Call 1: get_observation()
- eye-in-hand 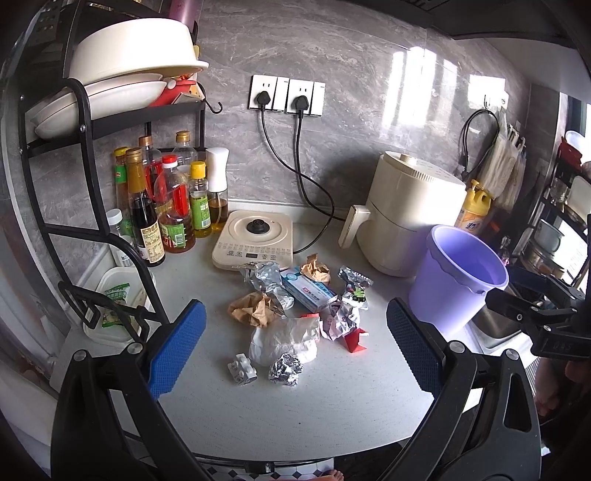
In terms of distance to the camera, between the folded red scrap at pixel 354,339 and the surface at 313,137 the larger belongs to the surface at 313,137.
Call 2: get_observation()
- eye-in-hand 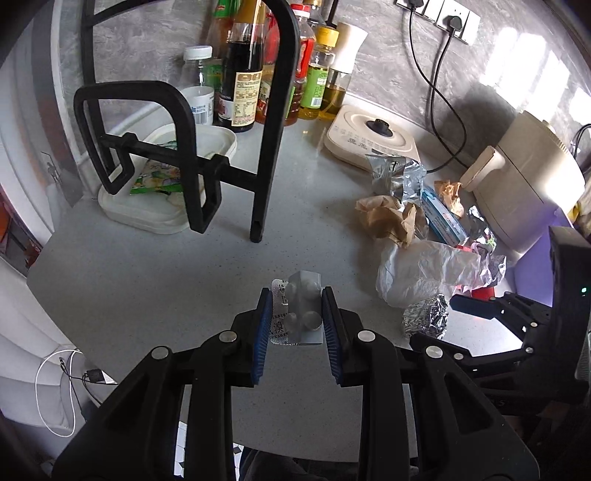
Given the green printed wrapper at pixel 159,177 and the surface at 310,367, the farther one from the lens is the green printed wrapper at pixel 159,177.
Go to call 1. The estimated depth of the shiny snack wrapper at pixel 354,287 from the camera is 40.3 cm.
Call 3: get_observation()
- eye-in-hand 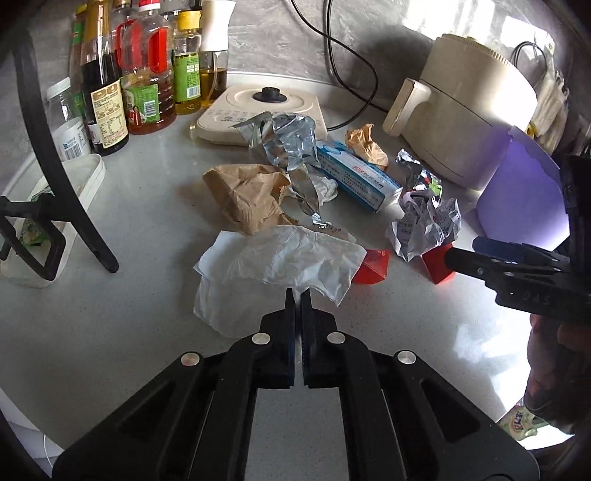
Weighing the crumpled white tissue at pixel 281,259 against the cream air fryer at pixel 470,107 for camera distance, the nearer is the crumpled white tissue.
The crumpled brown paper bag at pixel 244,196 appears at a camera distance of 16.4 cm.
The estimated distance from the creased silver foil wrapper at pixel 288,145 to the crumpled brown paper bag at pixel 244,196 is 7.4 cm.
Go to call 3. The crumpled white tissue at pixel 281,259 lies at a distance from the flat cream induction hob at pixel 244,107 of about 26.8 cm.
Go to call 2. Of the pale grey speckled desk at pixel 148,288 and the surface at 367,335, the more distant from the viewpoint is the pale grey speckled desk at pixel 148,288.
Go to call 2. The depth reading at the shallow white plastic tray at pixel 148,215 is 17.9 cm.
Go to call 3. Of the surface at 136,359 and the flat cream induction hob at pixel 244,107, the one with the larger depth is the flat cream induction hob at pixel 244,107.
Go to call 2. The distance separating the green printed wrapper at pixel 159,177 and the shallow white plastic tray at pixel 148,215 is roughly 4.2 cm.
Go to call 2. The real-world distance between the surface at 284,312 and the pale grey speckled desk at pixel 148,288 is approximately 12.4 cm.
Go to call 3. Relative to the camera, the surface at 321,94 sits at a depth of 39.9 cm.
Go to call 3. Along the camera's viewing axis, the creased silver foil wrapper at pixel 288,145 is 20.0 cm out.
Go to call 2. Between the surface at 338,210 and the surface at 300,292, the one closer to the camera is the surface at 300,292.
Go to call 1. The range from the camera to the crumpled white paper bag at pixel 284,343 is 30.7 cm.
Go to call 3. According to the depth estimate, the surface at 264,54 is 33.3 cm from the camera.
